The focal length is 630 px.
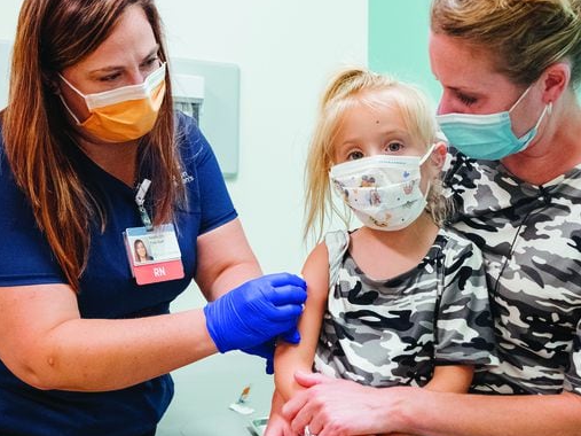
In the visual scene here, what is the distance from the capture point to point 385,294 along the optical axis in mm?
1199

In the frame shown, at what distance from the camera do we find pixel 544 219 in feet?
3.58

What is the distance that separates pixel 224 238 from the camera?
1519 mm

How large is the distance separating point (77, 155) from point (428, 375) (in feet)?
2.75

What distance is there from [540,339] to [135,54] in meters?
0.94

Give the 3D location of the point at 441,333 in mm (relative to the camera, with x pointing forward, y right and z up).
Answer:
(1135, 275, -209)

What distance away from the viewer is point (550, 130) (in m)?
1.11

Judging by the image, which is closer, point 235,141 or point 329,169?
point 329,169

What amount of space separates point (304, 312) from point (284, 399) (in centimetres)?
18

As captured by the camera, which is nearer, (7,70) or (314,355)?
(314,355)

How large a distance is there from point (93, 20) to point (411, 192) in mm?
686

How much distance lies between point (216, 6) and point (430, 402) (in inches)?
78.7

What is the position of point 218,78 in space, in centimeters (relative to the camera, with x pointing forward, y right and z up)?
(255, -29, 56)

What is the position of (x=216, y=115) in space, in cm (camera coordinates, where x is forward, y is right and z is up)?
(255, -30, 41)

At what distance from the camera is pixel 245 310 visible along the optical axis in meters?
1.22

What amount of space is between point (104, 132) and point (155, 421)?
0.68m

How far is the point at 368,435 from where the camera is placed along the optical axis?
3.45 ft

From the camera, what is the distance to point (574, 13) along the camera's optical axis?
1.00 metres

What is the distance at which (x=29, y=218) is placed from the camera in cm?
121

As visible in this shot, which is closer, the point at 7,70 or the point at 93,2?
the point at 93,2

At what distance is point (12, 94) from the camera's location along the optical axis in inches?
49.2
